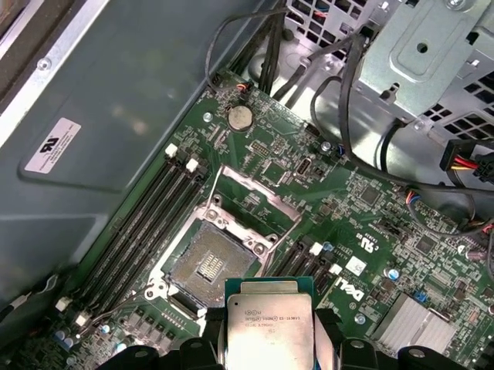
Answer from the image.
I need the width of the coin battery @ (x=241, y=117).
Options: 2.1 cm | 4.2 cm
2.1 cm
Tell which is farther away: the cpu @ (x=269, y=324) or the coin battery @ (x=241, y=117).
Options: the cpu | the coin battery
the coin battery
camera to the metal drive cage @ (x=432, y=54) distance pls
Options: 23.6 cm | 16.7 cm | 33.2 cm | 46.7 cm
16.7 cm
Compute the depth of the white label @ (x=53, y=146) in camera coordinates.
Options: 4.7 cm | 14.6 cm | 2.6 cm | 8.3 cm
14.6 cm
